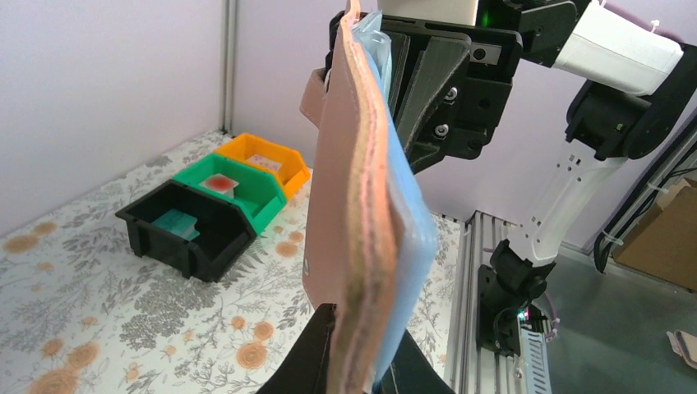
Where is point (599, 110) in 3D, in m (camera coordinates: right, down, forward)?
(0.293, -0.100, 0.413)

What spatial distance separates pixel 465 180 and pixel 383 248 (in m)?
0.871

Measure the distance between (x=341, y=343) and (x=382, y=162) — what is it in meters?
0.036

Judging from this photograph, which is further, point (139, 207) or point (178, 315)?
point (139, 207)

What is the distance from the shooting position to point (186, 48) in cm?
76.8

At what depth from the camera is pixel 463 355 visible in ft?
1.836

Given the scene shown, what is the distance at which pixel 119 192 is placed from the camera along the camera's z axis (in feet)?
2.242

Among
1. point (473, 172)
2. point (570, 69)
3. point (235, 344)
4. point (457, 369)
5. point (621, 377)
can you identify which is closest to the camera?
point (570, 69)

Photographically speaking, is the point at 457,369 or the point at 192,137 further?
the point at 192,137

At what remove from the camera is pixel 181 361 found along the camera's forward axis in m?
0.456

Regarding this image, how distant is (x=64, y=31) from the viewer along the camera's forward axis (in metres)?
0.527

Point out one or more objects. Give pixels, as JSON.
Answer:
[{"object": "holder", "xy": [343, 197]}]

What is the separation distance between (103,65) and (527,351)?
0.865m

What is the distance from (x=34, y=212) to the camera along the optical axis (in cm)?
58.5

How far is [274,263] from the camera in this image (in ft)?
2.060

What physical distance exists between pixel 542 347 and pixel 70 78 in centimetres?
89.3

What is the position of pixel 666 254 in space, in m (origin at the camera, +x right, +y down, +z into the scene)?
(0.721, 0.134, 0.803)

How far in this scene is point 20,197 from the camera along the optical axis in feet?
1.819
